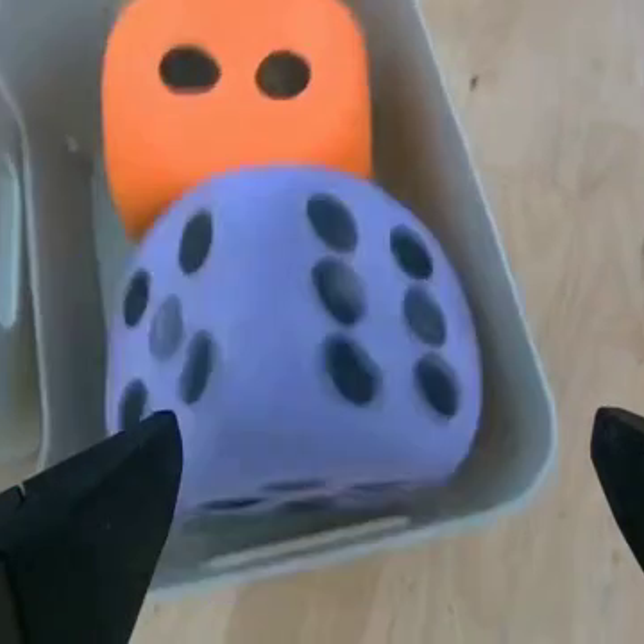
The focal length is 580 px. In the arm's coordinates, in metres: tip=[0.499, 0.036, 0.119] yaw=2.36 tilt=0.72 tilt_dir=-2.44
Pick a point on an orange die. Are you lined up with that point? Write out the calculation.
Orange die: pixel (237, 77)
Where the gripper would land, going straight down: (365, 452)
Offset right in the picture ≈ -0.036 m
Offset up in the picture ≈ 0.108 m
Picture right, in the arm's axes = (cos(yaw), sin(yaw)) = (cos(2.36), sin(2.36)) = (-0.710, 0.704)
Picture up, in the arm's axes = (-sin(yaw), cos(yaw)) = (-0.704, -0.710)
Move = offset right * picture right + offset up * picture up = -0.036 * (-0.710, 0.704) + 0.108 * (-0.704, -0.710) = (-0.050, -0.102) m
Goal = tip + move = (0.499, 0.036) + (-0.050, -0.102) = (0.449, -0.066) m
Length of the move = sqrt((-0.050)^2 + (-0.102)^2) = 0.114 m
Lined up (within 0.02 m)? 0.114 >= 0.02, so no
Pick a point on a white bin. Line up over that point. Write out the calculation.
White bin: pixel (45, 34)
Where the gripper would land, going straight down: (365, 452)
Offset right in the picture ≈ -0.101 m
Offset up in the picture ≈ 0.134 m
Picture right, in the arm's axes = (cos(yaw), sin(yaw)) = (cos(2.36), sin(2.36)) = (-0.710, 0.704)
Picture up, in the arm's axes = (-sin(yaw), cos(yaw)) = (-0.704, -0.710)
Move = offset right * picture right + offset up * picture up = -0.101 * (-0.710, 0.704) + 0.134 * (-0.704, -0.710) = (-0.023, -0.166) m
Goal = tip + move = (0.499, 0.036) + (-0.023, -0.166) = (0.476, -0.130) m
Length of the move = sqrt((-0.023)^2 + (-0.166)^2) = 0.168 m
Lined up already (within 0.02 m)? 0.168 >= 0.02, so no
